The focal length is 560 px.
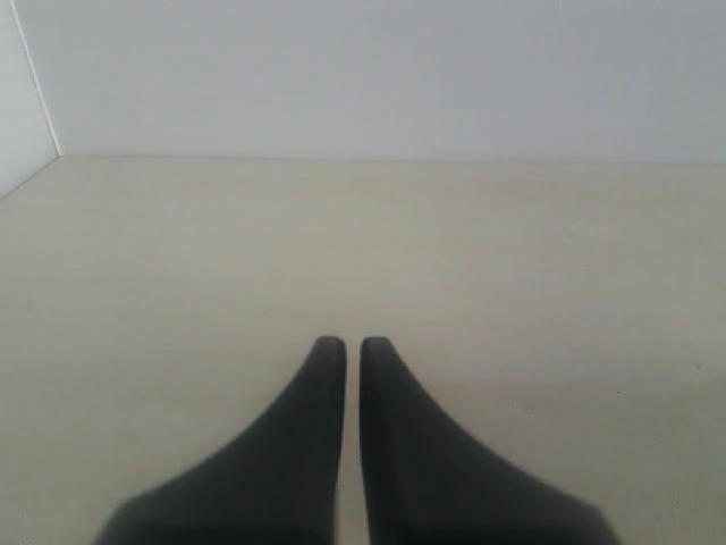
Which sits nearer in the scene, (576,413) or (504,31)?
(576,413)

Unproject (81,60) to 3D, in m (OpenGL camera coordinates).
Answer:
(-0.332, 0.221, -0.669)

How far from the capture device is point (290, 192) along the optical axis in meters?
0.633

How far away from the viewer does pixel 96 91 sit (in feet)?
2.261

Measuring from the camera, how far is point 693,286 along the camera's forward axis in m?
0.457

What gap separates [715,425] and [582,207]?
0.283m

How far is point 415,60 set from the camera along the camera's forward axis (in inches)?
24.77

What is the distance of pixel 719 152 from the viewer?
0.654 meters

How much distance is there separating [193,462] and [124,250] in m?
0.273

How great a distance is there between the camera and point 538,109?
64.7 cm

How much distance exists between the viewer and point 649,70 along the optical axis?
2.007 ft

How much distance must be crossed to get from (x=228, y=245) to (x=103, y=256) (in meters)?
0.116

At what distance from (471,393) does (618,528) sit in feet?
0.362

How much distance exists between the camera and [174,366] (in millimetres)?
400

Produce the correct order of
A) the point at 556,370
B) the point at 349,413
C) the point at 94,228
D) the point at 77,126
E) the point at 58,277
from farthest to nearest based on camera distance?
1. the point at 77,126
2. the point at 94,228
3. the point at 58,277
4. the point at 556,370
5. the point at 349,413

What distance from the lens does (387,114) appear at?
2.189 feet

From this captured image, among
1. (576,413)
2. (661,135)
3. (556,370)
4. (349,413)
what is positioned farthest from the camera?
(661,135)

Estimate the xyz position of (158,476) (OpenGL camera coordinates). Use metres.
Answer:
(-0.116, -0.131, -0.324)

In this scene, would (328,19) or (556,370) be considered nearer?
(556,370)

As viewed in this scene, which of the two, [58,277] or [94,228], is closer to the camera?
[58,277]

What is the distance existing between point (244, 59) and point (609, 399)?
20.35 inches

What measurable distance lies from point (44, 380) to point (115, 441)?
0.286 ft

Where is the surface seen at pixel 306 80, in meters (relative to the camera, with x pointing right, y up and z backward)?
(-0.063, 0.195, -0.654)
